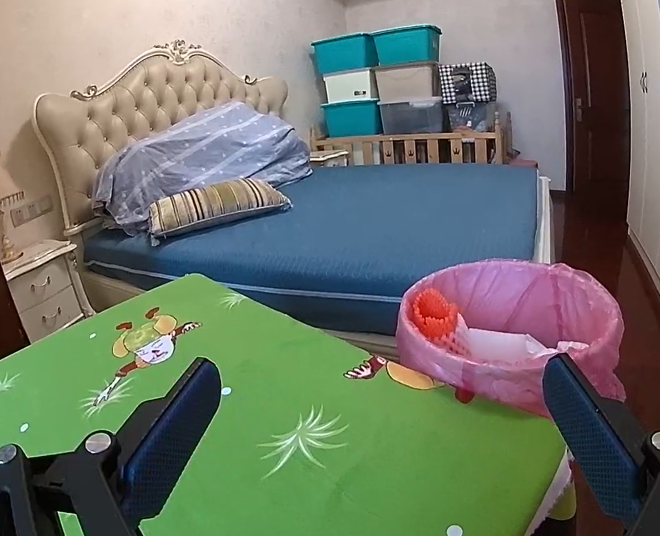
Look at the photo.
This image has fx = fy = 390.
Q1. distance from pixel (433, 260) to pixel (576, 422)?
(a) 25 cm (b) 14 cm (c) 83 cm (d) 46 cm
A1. (c) 83 cm

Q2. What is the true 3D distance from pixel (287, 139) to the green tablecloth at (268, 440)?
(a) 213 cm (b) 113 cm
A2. (a) 213 cm

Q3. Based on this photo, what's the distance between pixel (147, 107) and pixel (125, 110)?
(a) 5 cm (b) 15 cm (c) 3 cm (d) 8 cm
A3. (b) 15 cm

